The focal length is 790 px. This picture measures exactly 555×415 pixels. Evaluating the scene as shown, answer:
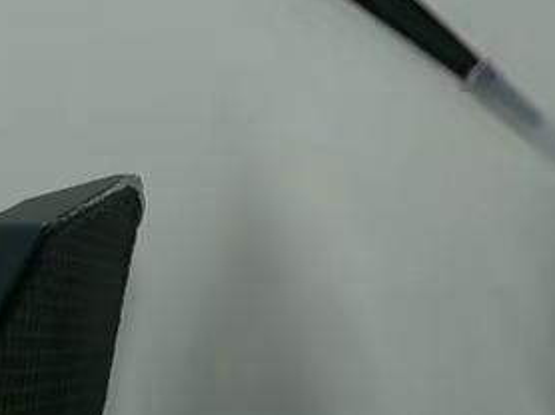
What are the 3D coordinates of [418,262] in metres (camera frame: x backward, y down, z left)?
(-0.125, 0.008, -0.022)

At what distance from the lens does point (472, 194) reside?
0.433ft

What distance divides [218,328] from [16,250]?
51 mm

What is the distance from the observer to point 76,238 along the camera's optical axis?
8.2 cm

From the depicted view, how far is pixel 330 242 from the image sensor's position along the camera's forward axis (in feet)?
0.421

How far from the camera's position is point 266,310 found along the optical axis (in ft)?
0.400

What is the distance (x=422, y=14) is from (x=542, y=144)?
0.121 ft

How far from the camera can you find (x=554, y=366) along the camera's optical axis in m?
0.114

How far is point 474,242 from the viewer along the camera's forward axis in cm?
12.6

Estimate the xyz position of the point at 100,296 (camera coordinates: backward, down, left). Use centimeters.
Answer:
(-9.0, 1.0, 1.9)

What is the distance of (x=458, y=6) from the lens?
16.0 centimetres

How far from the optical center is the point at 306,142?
0.462 ft

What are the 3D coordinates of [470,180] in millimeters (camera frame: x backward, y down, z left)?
(-134, -5, -33)

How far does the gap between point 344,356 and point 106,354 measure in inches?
1.50

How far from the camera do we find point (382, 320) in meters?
0.120

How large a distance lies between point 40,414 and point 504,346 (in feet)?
0.226
